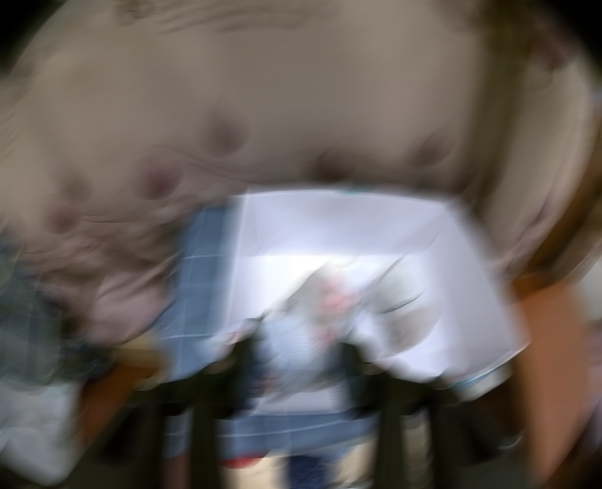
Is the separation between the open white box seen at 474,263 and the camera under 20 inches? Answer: yep
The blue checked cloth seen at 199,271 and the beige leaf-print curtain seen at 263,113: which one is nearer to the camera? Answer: The beige leaf-print curtain is closer.
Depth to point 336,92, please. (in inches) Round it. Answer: Roughly 8 inches.
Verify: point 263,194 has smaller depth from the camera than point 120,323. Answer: yep
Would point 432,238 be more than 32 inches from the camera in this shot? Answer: nope
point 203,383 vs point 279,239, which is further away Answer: Point 279,239 is farther.
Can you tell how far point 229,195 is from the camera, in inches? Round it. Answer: Close to 16 inches.
